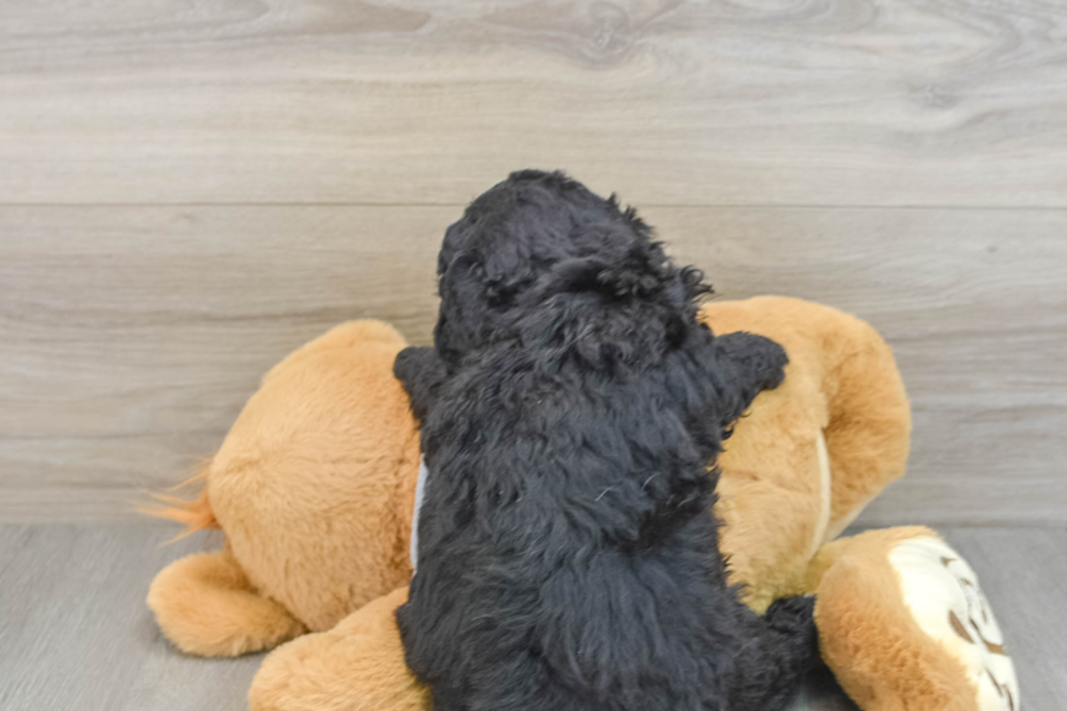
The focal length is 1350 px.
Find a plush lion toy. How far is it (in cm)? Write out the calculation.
Pixel: (772, 543)
Opposite edges: (171, 565), (960, 558)
Apparent span = sqrt((960 - 171)^2 + (565 - 558)^2) = 789 px
Real span ≈ 39.5 cm
Depth = focal length * real span / apparent span = 1350 * 39.5 / 789 = 67.6 cm
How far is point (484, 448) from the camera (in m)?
0.58
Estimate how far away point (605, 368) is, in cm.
57.7
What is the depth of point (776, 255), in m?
0.78
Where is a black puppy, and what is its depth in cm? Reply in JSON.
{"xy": [595, 519], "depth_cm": 56.7}
